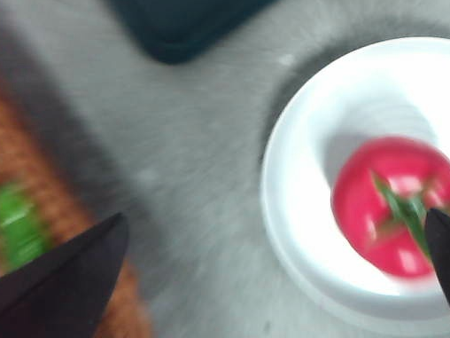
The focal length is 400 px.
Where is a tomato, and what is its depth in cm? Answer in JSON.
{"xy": [397, 177], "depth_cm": 20.6}
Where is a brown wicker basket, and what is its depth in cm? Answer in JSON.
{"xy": [19, 161], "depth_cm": 22.2}
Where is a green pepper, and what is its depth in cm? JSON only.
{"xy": [20, 233], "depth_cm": 25.2}
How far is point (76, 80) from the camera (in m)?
0.277
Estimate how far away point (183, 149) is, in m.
0.279
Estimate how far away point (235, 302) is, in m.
0.291
